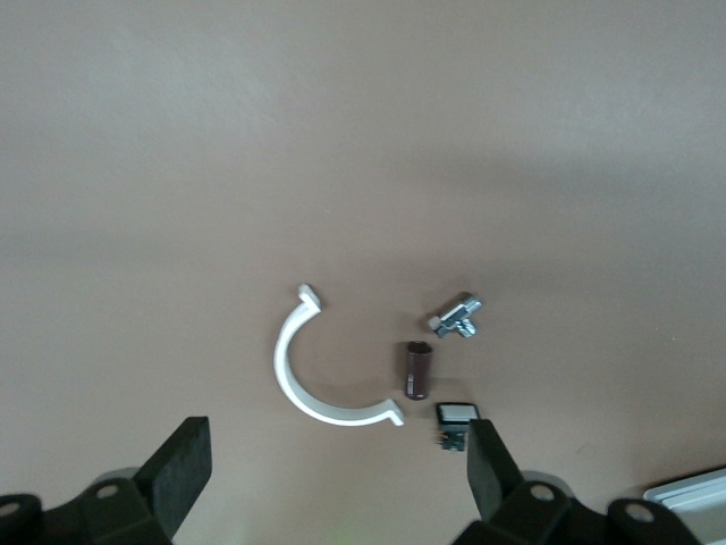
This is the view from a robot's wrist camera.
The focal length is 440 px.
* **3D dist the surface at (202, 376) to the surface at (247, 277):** 14 centimeters
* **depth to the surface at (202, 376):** 52 centimeters
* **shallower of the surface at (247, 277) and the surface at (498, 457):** The surface at (498, 457)
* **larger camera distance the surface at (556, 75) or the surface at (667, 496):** The surface at (667, 496)
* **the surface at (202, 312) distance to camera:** 49 centimeters
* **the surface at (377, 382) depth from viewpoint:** 52 centimeters
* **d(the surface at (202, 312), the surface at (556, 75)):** 44 centimeters
